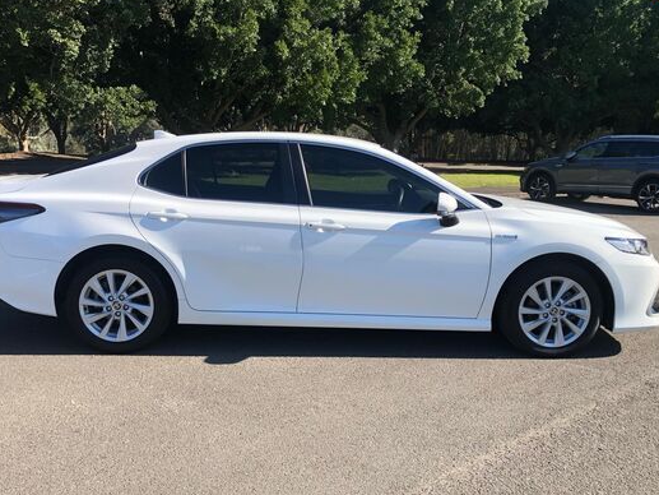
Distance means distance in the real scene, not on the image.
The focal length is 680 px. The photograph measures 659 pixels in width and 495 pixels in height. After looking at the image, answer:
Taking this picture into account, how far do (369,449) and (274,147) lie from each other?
2466mm

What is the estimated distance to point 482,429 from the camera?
386 cm

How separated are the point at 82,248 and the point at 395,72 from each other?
24.2 m

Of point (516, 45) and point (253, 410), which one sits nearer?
point (253, 410)

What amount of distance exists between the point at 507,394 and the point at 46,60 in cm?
2121

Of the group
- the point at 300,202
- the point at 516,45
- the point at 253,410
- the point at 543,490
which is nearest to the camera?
the point at 543,490

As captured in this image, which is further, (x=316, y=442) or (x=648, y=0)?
(x=648, y=0)

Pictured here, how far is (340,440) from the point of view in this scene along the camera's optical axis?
12.0ft

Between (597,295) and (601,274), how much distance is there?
0.52 feet

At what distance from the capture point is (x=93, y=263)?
192 inches

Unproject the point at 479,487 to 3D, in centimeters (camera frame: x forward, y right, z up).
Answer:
(322, 71, -113)

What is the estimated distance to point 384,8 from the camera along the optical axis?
2706 cm

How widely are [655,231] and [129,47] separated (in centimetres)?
2082

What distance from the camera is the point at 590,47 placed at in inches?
1234

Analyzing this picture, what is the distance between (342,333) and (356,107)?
86.8 feet

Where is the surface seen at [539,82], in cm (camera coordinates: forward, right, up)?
(3321, 1018, 799)

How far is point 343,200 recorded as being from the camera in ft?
16.5

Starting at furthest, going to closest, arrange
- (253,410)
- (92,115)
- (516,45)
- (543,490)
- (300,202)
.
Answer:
(516,45) > (92,115) > (300,202) > (253,410) > (543,490)

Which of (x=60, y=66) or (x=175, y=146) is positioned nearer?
(x=175, y=146)

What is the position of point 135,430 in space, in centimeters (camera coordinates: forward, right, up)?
(372, -106, -100)

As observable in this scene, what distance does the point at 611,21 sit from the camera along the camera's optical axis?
3116 centimetres

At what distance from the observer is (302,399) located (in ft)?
13.8

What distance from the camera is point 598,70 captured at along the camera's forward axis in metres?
32.2
